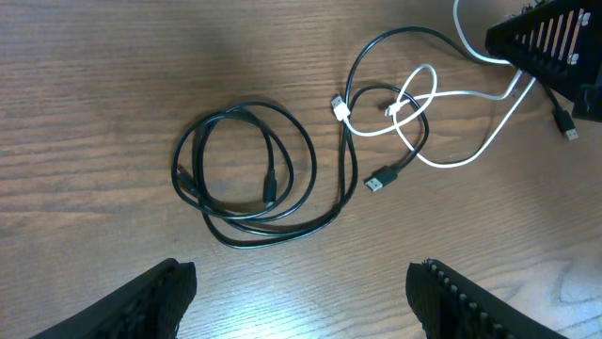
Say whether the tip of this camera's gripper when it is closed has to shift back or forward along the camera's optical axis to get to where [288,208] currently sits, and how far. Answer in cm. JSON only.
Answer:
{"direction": "forward", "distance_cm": 19.8}

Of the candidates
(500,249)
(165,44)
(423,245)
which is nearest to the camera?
(165,44)

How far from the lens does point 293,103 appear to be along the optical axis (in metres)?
0.312

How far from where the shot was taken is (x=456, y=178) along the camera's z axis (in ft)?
1.151

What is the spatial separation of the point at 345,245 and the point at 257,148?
12.9cm

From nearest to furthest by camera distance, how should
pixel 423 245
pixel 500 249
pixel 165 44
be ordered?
pixel 165 44 → pixel 423 245 → pixel 500 249

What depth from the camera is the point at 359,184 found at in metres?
0.318

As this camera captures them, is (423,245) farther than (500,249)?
No

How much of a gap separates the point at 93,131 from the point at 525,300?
1.582ft

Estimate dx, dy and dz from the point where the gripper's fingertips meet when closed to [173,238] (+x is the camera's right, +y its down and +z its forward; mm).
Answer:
(-112, 26, 168)

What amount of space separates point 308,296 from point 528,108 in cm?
36.8

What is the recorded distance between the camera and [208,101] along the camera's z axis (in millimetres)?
290

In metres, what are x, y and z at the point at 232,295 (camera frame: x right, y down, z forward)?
(-0.063, 0.111, 0.269)

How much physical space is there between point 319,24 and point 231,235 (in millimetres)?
241

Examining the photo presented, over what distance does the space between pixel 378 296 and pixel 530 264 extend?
20.3 cm

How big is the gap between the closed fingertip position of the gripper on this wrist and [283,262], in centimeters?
19.8

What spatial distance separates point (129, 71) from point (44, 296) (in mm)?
196

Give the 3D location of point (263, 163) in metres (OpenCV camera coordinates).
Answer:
(-0.038, -0.006, 0.295)

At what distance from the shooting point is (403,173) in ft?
1.096

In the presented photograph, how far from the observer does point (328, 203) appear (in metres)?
0.306

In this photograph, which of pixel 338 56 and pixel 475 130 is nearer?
pixel 338 56

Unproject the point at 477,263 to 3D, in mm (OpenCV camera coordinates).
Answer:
(195, 105, 340)

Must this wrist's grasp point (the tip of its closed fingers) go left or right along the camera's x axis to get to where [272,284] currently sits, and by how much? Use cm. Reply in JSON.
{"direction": "left", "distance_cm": 2.8}

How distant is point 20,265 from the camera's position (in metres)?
0.232

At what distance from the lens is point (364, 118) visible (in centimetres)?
33.1

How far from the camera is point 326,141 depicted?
31.5 centimetres

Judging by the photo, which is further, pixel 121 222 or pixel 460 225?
pixel 460 225
